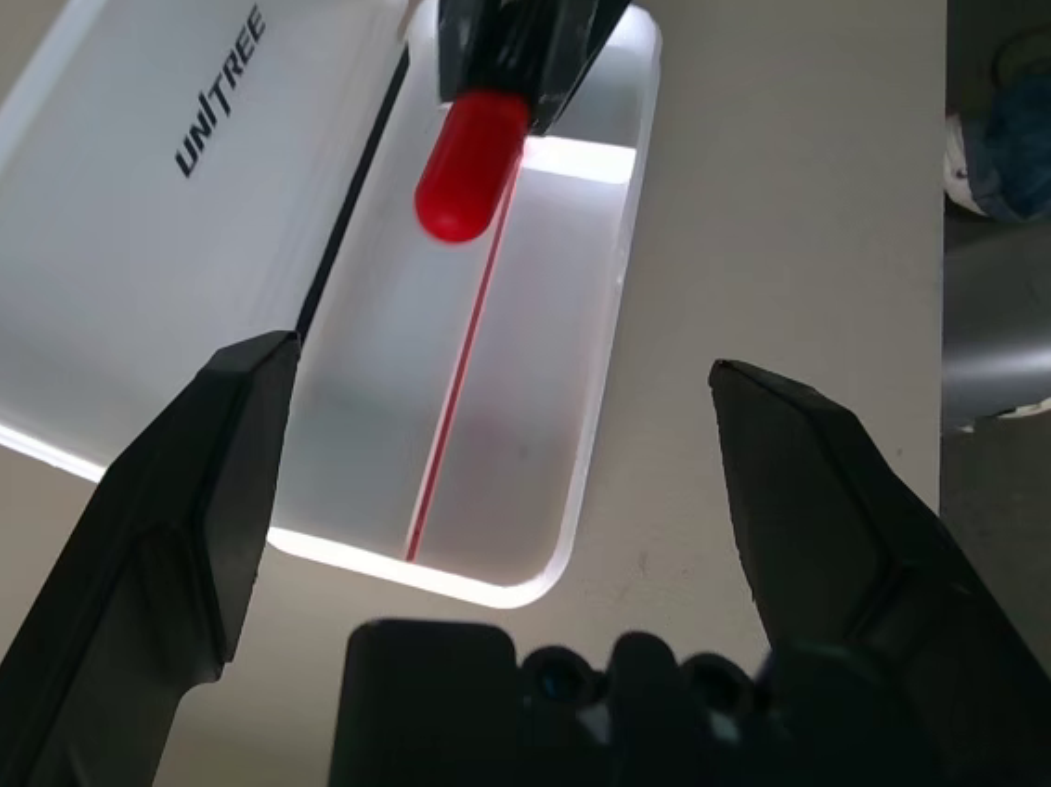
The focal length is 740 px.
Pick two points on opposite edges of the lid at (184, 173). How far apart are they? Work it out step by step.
True span ≈ 9.0 cm
Opposite edges: (25, 72), (318, 259)
Span in the image = √((318 − 25)² + (259 − 72)²) = 348 px
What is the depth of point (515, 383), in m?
0.210
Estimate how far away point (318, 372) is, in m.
0.214
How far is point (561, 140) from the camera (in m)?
0.230
